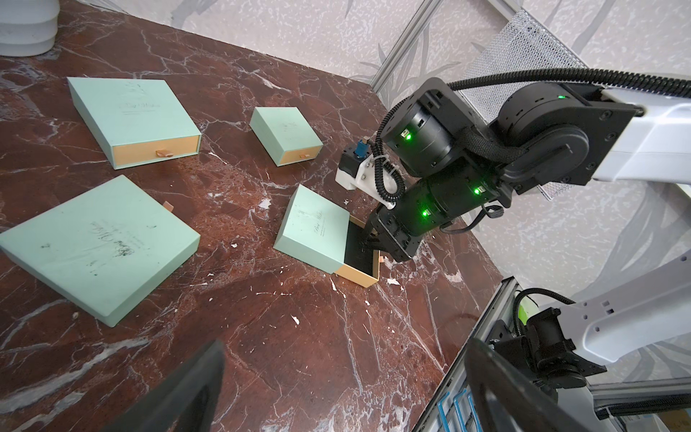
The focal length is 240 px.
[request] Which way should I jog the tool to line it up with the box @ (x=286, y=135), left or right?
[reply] Aligning the TCP with the box @ (x=286, y=135) requires a shift to the left.
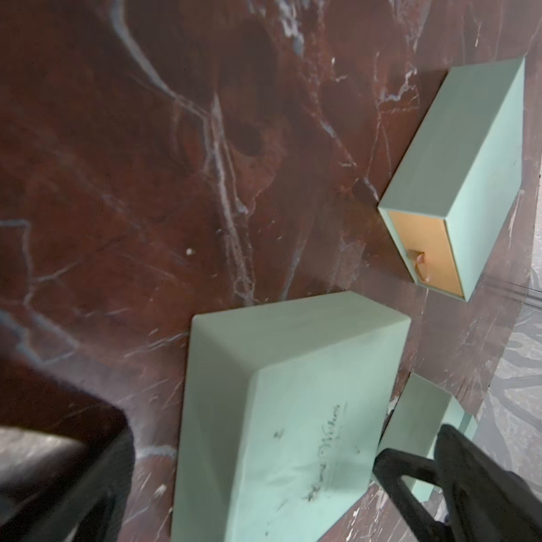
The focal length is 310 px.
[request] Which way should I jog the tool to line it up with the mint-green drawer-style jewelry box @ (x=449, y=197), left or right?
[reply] Aligning the TCP with the mint-green drawer-style jewelry box @ (x=449, y=197) requires a shift to the right.
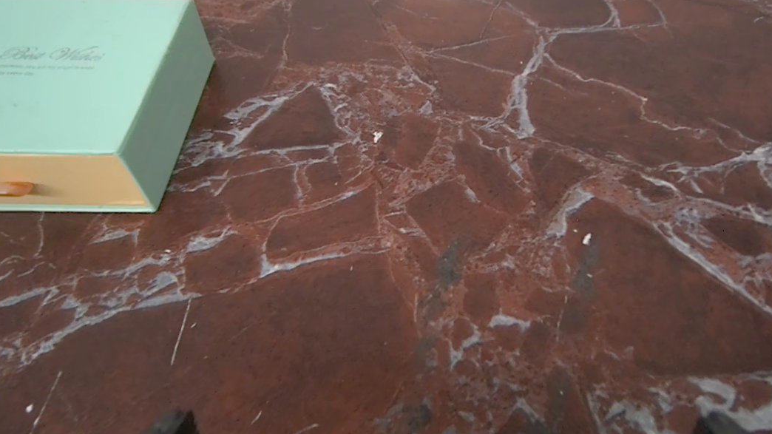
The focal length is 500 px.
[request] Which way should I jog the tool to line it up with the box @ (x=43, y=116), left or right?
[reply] Aligning the TCP with the box @ (x=43, y=116) requires a shift to the left.
